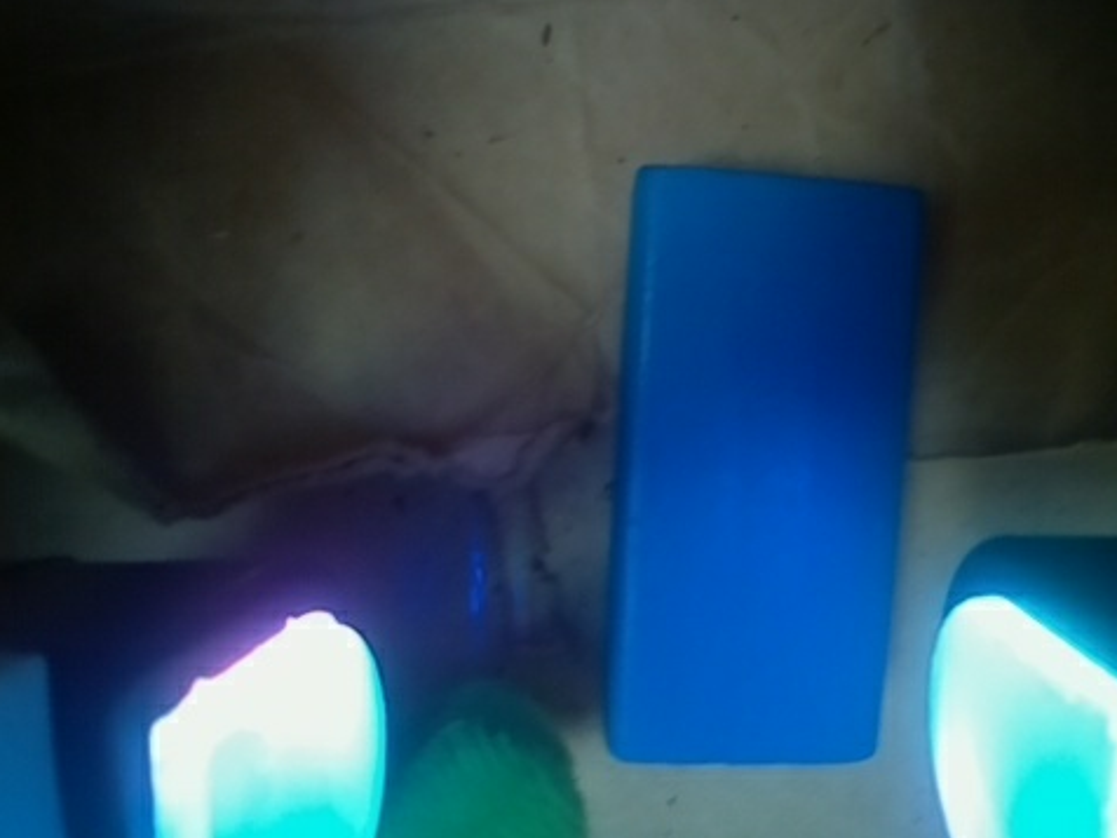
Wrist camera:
Question: Swiping on a touchscreen showing this image from the blue block @ column 773, row 282 straight over to the fuzzy green toy @ column 486, row 803, would the swipe go left or right?
Answer: Left.

Question: If the image is turned a quarter turn counterclockwise, does the blue block @ column 773, row 282 end up higher or lower than the fuzzy green toy @ column 486, row 803?
Answer: Higher.

